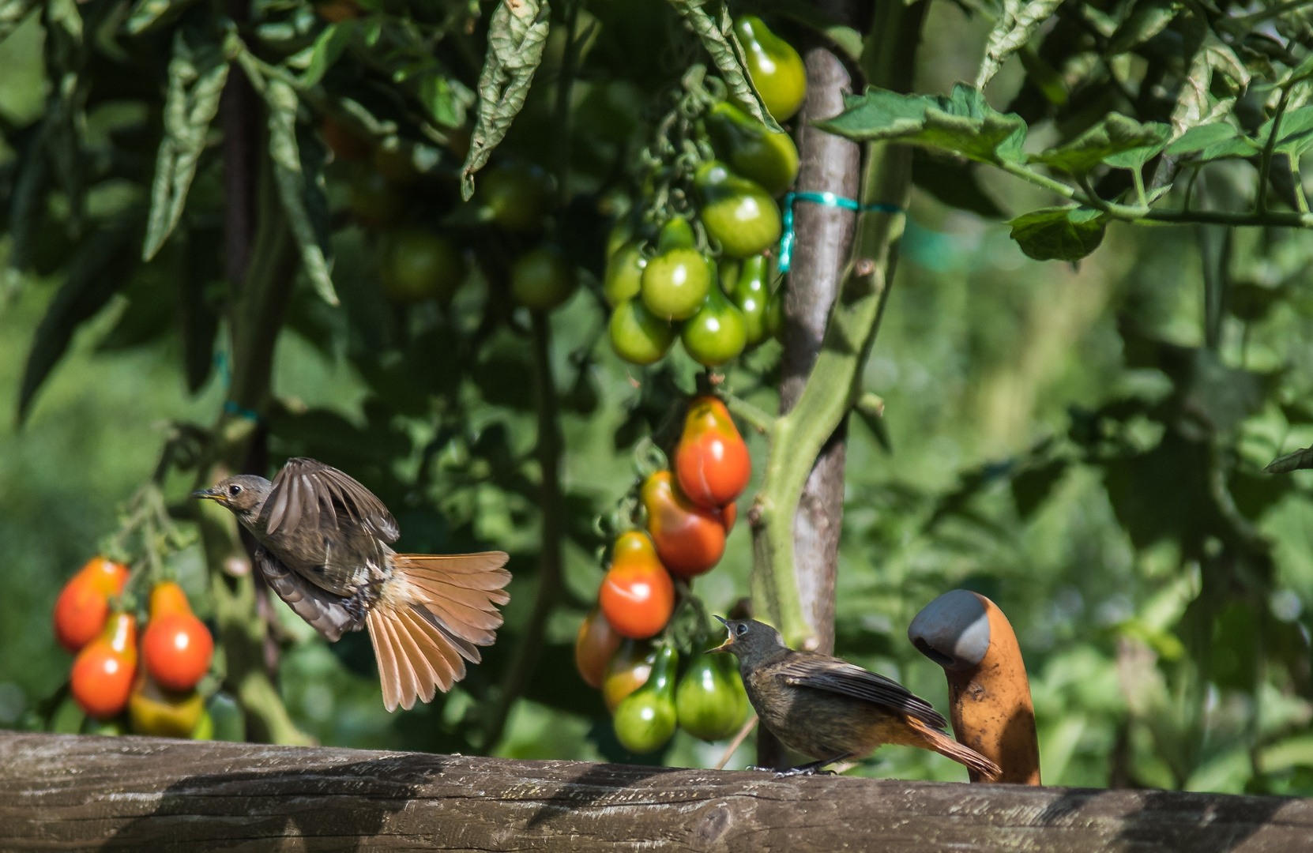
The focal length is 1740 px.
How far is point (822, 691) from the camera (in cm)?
73.3
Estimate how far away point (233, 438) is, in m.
1.001
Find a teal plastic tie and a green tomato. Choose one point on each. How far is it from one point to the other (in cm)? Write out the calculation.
Teal plastic tie: at (827, 204), depth ≈ 85.7 cm
Green tomato: at (773, 67), depth ≈ 82.6 cm
Gap in the image plane ≈ 6.7 cm
Depth gap = 85.7 - 82.6 = 3.1 cm
Total distance = √(gap in the image plane² + depth gap²) = √(6.7² + 3.1²) = 7.4 cm
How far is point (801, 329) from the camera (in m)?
0.857
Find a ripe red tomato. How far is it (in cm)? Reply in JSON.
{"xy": [712, 456], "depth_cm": 82.2}
